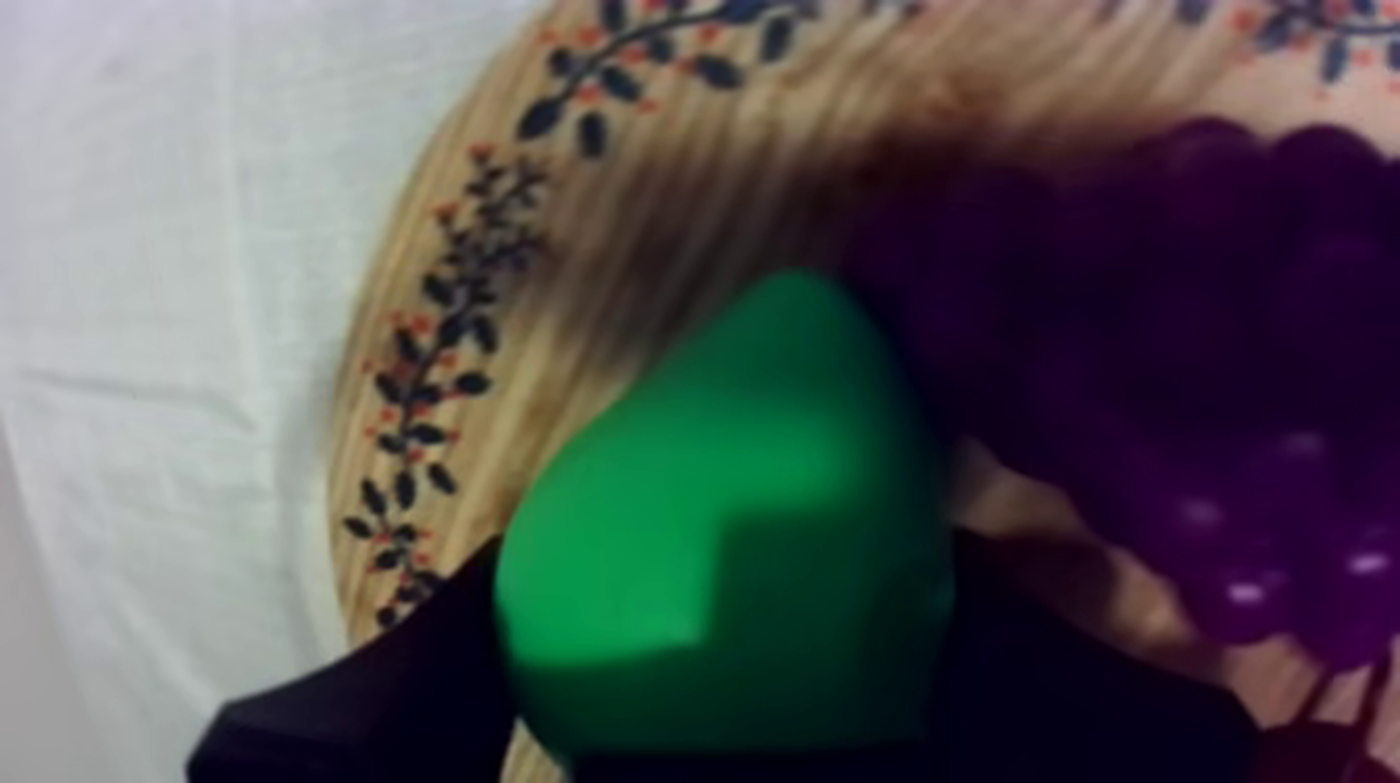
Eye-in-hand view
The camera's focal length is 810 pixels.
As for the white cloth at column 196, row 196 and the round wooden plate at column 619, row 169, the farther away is the white cloth.
